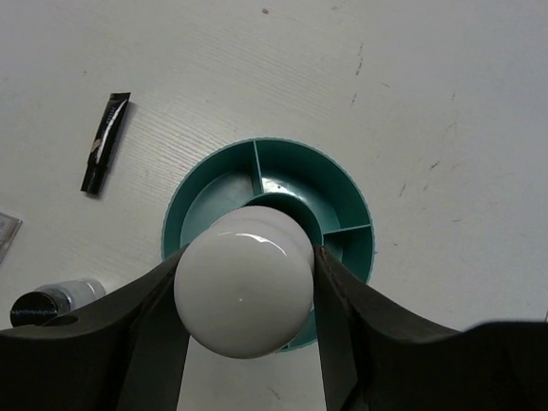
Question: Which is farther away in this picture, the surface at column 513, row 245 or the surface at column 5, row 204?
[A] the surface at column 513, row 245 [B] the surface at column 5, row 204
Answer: A

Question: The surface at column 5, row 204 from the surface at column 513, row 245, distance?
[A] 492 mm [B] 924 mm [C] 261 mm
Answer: A

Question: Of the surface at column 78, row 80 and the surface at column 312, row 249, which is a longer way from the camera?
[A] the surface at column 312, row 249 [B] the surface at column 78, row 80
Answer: B

